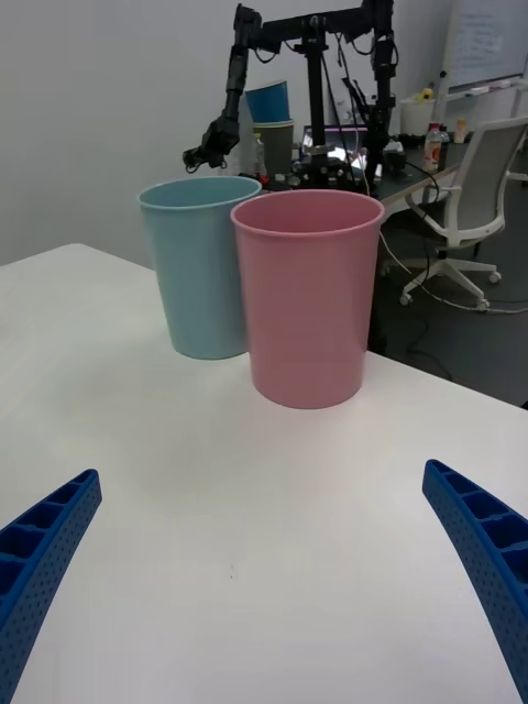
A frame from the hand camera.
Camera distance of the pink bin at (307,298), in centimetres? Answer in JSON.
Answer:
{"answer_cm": 44}
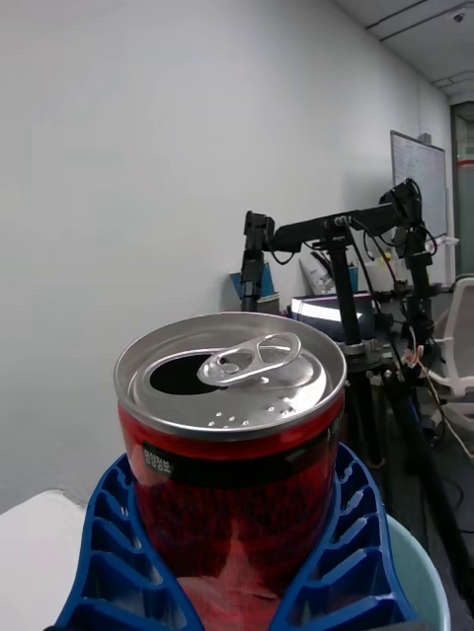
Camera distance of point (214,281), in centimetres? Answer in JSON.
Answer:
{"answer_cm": 183}
